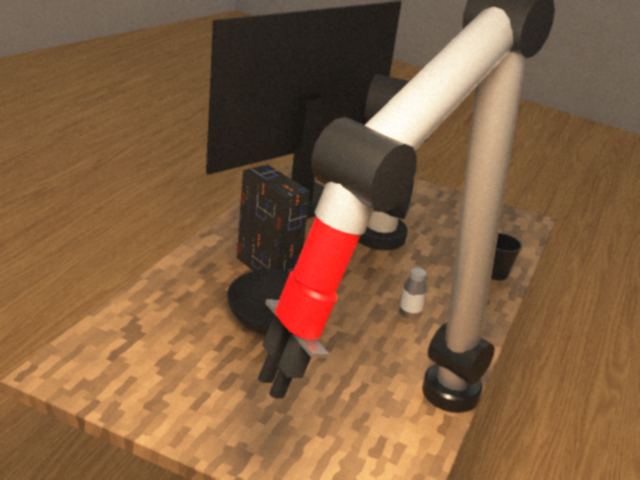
(1) quick check: the cup near x=505, y=256 or the surface at x=95, y=76 closer to cam?
Solution: the cup near x=505, y=256
(2) How much farther from the camera is the surface at x=344, y=35 than the bottle near x=413, y=294?
Solution: The surface at x=344, y=35 is 0.27 metres farther back.
(3) Find the distance between the monitor near x=293, y=82 and the camera.
Solution: The camera is 1.76 metres from the monitor near x=293, y=82.
(4) Estimate the distance between the camera and the box near x=271, y=219.
Solution: Approximately 1.56 metres.
(5) What depth does the camera see the surface at x=458, y=355 at?
Solution: Close to 1.30 metres.
